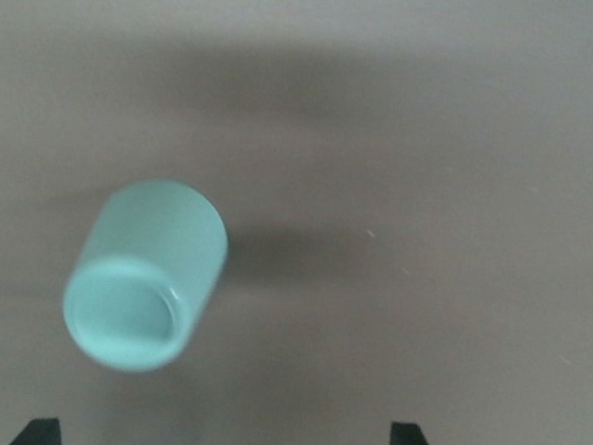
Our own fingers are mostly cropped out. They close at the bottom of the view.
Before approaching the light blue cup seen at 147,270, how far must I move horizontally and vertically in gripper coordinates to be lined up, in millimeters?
39 mm left, 35 mm up.

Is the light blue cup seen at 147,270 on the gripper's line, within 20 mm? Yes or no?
No.

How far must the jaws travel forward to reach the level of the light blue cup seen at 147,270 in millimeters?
76 mm.

